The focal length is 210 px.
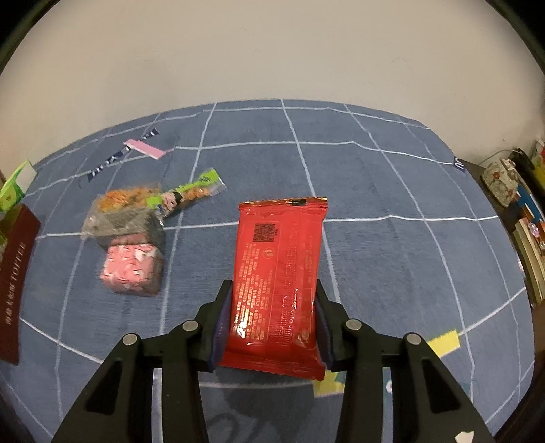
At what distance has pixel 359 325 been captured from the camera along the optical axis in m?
0.074

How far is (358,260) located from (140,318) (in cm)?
17.6

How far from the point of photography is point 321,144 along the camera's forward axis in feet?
0.822

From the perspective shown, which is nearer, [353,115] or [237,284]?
[237,284]

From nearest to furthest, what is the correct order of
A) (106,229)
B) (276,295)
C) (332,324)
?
(332,324), (276,295), (106,229)

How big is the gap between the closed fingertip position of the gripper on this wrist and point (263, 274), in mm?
23

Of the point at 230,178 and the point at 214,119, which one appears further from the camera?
the point at 214,119

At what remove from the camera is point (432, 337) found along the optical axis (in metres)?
0.114

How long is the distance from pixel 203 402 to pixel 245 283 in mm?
88

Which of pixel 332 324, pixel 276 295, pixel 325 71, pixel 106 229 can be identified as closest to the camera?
pixel 332 324

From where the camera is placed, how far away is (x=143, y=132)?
28.9cm

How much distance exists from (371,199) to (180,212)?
18.9 centimetres

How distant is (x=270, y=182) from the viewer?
208mm

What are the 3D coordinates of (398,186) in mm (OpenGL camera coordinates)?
(149, 53, -212)

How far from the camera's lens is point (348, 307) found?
0.445ft

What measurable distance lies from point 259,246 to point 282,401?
0.328ft

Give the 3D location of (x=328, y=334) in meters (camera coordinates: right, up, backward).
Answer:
(0.023, -0.041, -0.075)

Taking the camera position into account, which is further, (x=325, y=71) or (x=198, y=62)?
(x=325, y=71)

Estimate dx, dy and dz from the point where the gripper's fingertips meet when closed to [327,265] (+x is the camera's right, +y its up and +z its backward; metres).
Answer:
(0.042, 0.011, -0.026)

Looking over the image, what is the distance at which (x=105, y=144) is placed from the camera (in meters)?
0.281

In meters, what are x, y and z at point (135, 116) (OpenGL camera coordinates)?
(-0.291, 0.246, -0.332)

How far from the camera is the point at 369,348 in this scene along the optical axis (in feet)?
0.199

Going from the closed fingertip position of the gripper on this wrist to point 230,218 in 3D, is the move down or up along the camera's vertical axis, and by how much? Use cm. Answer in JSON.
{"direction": "up", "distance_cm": 4.8}

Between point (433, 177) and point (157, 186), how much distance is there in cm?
36.2

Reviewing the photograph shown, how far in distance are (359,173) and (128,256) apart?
24.2 cm

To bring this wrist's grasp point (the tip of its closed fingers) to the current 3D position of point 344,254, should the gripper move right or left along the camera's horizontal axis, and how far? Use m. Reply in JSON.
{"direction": "right", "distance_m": 0.057}

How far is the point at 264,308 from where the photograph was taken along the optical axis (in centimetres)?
10.2
